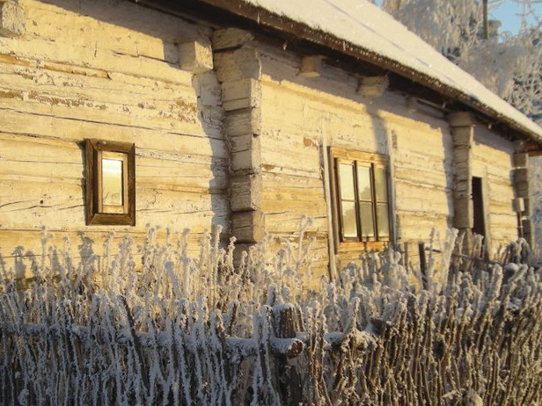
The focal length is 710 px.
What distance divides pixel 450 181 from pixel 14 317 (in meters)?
8.43

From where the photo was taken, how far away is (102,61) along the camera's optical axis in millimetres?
5461

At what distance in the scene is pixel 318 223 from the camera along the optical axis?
779cm

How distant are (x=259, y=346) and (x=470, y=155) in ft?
28.7

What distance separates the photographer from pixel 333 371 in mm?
3474

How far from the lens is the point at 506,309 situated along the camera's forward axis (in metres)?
5.30

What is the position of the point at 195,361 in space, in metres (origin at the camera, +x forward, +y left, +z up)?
(3.41, 0.37, -0.77)

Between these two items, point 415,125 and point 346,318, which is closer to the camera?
point 346,318

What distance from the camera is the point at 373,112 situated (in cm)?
902

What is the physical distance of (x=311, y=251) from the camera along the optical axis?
7.54 m

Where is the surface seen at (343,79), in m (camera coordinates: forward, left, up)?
(8.48, -0.84, 1.43)

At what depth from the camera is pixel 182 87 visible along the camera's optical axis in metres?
6.19

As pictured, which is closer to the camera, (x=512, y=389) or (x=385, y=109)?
(x=512, y=389)

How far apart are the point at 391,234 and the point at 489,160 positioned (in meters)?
4.46

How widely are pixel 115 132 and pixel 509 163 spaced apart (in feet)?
34.2

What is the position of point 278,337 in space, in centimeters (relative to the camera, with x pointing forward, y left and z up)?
(320, -3, -61)

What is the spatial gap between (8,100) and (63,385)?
206cm

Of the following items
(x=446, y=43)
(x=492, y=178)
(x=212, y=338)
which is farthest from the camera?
(x=446, y=43)

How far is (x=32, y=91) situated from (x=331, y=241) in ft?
13.0

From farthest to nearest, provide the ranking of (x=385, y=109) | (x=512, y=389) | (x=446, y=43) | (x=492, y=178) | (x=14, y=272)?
(x=446, y=43) → (x=492, y=178) → (x=385, y=109) → (x=512, y=389) → (x=14, y=272)

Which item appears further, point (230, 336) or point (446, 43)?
point (446, 43)

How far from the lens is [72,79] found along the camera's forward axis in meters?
5.23

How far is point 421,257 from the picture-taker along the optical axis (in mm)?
8915
